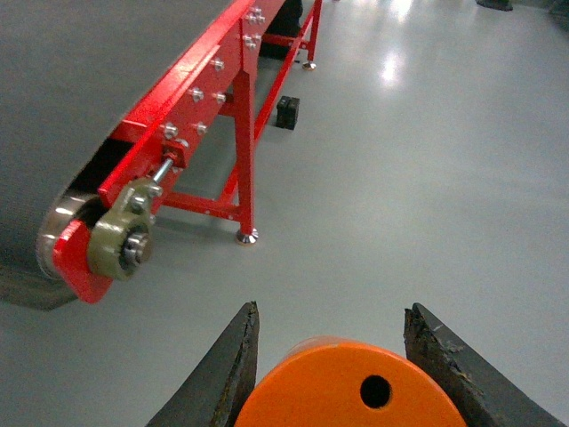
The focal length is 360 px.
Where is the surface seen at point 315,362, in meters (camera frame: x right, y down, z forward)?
(0.005, 0.027, 0.067)

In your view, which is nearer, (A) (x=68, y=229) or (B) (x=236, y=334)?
(B) (x=236, y=334)

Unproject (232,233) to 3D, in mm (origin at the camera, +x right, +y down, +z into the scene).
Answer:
(-215, 48, 1328)

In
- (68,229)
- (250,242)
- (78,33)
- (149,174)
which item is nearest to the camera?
(68,229)

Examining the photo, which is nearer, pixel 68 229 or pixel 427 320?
pixel 427 320

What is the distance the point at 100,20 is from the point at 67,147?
1.037 feet

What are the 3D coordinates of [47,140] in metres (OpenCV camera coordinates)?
(-0.242, -0.080, 0.354)

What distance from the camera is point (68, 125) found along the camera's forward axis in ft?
1.222

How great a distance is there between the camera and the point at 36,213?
1.008 ft

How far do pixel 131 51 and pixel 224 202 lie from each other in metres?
0.762

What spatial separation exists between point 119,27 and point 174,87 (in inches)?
7.55

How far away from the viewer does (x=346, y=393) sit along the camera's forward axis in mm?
66

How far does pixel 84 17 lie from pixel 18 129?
0.295 meters

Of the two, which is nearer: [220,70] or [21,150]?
[21,150]

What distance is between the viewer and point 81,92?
41.5 centimetres

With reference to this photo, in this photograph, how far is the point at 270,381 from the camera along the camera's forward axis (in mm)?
69

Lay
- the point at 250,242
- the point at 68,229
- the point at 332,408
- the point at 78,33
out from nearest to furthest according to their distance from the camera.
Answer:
the point at 332,408, the point at 68,229, the point at 78,33, the point at 250,242

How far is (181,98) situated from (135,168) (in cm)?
12.6

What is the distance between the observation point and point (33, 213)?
1.006 ft

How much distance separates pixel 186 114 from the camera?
0.470 meters

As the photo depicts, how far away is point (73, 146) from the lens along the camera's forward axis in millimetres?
353

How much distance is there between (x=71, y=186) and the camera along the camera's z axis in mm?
346

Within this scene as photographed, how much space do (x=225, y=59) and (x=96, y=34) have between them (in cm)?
18.9
